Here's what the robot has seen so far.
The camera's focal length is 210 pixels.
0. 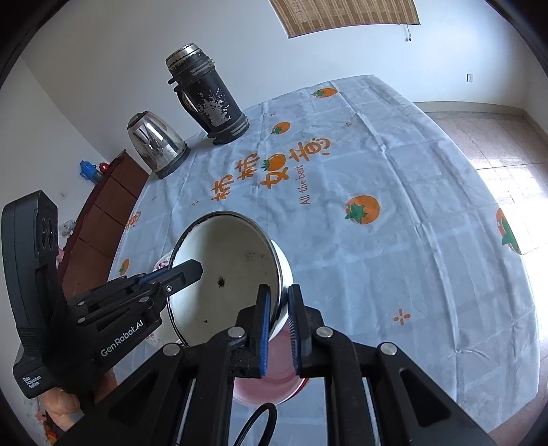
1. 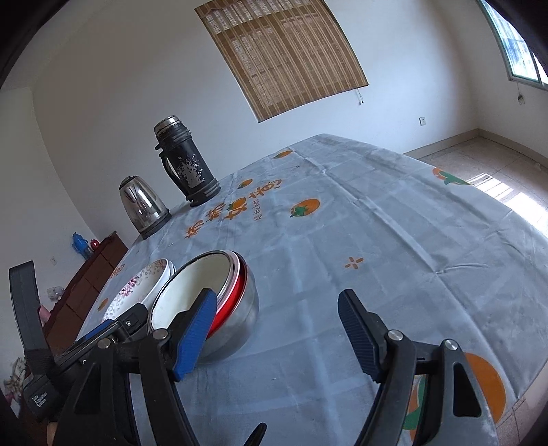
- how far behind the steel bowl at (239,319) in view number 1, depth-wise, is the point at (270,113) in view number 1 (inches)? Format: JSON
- {"value_in": 61.2}
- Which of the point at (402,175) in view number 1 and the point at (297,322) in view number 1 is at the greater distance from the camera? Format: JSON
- {"value": "point at (402,175) in view number 1"}
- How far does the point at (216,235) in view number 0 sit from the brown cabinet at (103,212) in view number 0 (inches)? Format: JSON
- {"value_in": 90.4}
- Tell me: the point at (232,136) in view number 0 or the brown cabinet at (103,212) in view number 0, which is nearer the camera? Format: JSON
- {"value": "point at (232,136) in view number 0"}
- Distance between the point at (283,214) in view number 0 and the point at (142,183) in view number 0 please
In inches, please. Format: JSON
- {"value_in": 101.4}
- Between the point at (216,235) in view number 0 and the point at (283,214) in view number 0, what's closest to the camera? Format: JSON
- {"value": "point at (216,235) in view number 0"}
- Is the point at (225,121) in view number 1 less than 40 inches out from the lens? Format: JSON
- {"value": false}
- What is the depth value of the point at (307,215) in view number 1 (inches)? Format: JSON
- {"value_in": 13.2}
